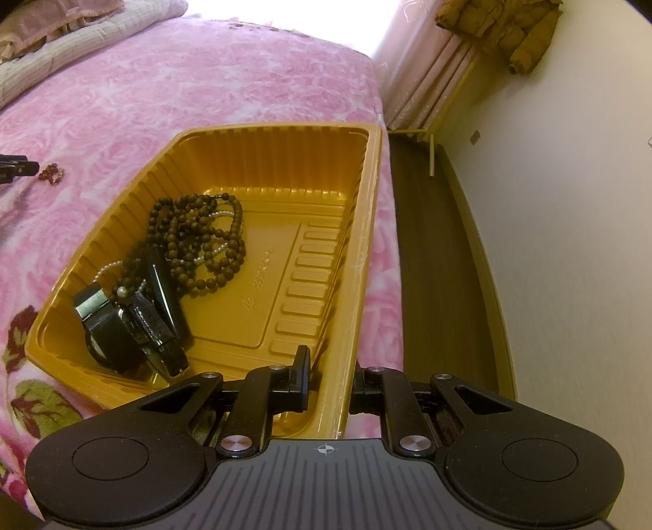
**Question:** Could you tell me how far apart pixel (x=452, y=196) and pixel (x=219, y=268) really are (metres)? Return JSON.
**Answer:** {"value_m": 1.829}

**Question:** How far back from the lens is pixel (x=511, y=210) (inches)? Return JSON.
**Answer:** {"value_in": 48.8}

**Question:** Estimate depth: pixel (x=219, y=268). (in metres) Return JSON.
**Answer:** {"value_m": 0.231}

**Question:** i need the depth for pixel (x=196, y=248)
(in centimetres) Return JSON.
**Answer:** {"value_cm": 24.1}

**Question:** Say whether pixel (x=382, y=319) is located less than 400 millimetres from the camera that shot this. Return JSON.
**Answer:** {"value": true}

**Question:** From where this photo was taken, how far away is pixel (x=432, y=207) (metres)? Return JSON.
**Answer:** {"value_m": 1.588}

